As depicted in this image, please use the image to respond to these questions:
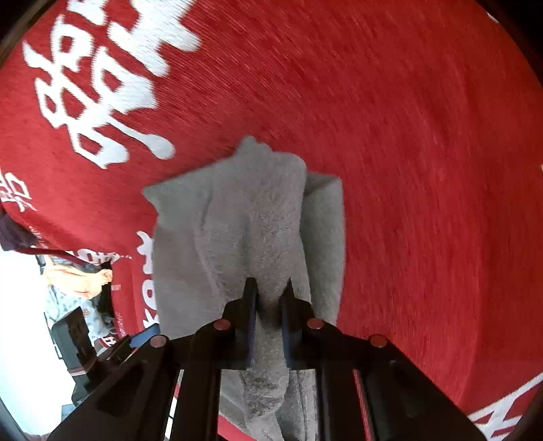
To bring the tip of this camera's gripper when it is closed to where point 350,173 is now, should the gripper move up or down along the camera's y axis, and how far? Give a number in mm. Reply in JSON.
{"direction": "up", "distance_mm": 79}

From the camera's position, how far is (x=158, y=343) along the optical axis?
0.064 meters

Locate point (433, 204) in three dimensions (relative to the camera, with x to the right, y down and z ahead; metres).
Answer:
(0.105, -0.019, 0.101)

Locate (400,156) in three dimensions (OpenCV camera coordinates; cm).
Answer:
(8.8, -5.2, 11.1)

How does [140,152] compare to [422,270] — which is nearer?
[422,270]

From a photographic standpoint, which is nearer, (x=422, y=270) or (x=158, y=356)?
(x=158, y=356)

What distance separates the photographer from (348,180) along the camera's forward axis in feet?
0.445

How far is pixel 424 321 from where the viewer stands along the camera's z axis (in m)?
0.103

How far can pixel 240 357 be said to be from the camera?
0.068m

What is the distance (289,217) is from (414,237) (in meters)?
0.084

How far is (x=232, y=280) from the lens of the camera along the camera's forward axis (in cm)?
14.4

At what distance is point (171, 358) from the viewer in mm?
62

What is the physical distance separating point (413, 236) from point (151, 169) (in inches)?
9.55

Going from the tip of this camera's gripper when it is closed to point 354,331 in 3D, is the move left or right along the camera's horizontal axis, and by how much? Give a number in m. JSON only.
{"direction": "right", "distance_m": 0.063}

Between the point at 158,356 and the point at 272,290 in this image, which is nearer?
the point at 158,356

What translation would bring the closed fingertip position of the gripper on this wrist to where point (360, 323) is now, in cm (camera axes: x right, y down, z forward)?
(6.6, 2.9, 0.3)

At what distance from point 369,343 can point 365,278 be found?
74 millimetres

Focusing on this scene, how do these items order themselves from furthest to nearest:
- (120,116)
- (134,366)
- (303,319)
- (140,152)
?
(140,152) > (120,116) > (303,319) > (134,366)

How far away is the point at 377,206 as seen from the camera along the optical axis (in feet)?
0.408

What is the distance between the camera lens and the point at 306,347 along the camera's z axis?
0.071m

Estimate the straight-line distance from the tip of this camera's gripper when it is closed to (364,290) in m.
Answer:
0.067

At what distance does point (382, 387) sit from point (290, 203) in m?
0.110

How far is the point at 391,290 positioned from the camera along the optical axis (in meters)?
0.120

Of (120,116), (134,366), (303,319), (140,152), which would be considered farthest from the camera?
(140,152)

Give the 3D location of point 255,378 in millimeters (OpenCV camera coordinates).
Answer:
(-8, 93, 111)

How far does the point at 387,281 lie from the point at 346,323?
44 millimetres
